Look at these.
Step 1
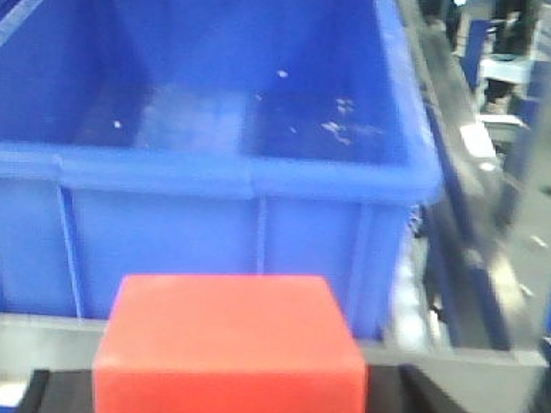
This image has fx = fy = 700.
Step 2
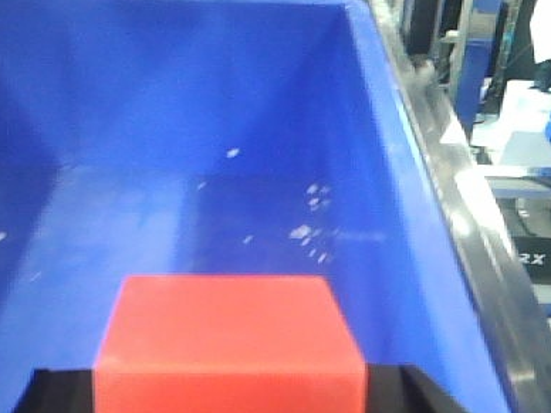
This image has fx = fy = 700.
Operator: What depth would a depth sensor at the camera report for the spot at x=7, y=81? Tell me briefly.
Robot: 23.7 inches.
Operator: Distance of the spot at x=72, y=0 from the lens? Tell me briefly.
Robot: Looks like 22.3 inches.
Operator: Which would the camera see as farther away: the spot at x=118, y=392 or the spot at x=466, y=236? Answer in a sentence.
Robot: The spot at x=466, y=236 is more distant.
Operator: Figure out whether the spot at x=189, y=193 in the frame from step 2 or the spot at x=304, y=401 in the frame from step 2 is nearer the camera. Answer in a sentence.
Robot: The spot at x=304, y=401 in the frame from step 2 is nearer the lens.
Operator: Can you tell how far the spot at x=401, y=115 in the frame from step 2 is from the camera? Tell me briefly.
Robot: Somewhere near 16.5 inches.
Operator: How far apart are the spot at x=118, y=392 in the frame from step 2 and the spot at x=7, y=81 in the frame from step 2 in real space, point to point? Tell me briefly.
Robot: Roughly 22.8 inches.
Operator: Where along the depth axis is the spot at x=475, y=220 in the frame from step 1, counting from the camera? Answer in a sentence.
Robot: I'd say 27.9 inches.
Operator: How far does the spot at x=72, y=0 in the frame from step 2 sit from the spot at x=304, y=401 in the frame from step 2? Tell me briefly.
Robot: Roughly 21.6 inches in a straight line.
